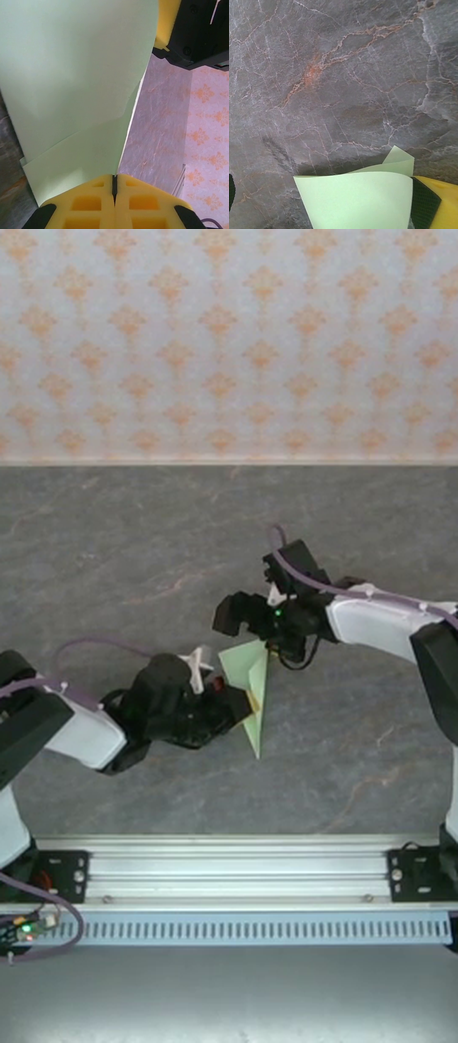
Q1. I need to center on the paper at x=365, y=200. Shift left or right?
A1. Right

Q2. For the hand to aim right at the paper at x=365, y=200, up or down according to its camera?
A2. Down

